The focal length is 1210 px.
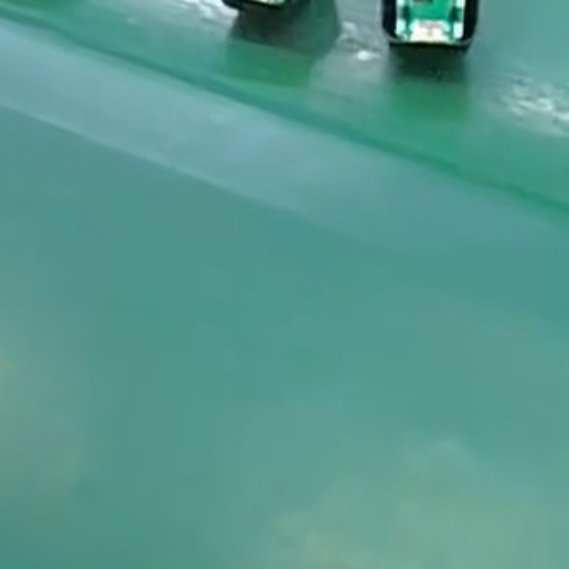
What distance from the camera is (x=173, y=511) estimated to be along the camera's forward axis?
414 mm

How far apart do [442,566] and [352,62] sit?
0.852 ft

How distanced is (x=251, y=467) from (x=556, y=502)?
0.347 ft

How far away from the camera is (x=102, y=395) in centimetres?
43.7

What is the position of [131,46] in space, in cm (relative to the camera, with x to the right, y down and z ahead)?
(-6.8, -10.7, 56.6)

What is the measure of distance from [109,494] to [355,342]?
103mm

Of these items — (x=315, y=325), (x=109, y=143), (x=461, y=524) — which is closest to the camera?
(x=461, y=524)

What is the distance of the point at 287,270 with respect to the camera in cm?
46.4

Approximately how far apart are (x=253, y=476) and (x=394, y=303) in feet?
0.28

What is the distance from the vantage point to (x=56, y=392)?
0.44 m

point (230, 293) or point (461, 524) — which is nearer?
point (461, 524)

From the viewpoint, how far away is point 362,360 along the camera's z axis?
0.44 metres

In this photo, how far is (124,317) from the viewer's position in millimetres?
455

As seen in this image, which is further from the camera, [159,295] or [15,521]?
[159,295]

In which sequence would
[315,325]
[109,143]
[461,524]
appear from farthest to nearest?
[109,143] → [315,325] → [461,524]

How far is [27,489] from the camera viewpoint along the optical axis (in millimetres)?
416

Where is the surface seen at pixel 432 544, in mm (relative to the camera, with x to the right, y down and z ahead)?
(49, 86, 393)

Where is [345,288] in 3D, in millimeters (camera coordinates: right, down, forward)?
(23, 2, 457)

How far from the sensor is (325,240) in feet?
1.55

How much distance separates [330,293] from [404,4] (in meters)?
0.15

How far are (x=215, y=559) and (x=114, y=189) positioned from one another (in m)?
0.16

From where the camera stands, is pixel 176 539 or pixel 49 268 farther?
pixel 49 268

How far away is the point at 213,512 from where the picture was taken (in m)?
0.41
